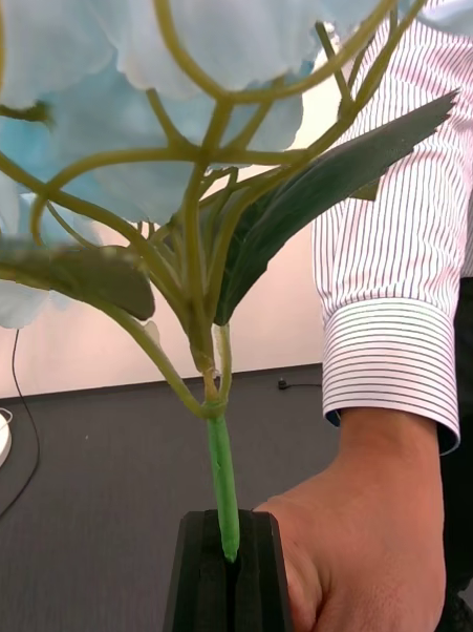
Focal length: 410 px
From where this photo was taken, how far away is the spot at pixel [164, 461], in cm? 151.7 cm
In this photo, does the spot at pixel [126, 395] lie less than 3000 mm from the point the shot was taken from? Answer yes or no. yes
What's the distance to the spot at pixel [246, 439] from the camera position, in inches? 65.1 in
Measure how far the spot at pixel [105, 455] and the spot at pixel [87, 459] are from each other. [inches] 2.5 in
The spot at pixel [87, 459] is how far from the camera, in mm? 1504 mm
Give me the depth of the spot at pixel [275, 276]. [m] 1.864 m
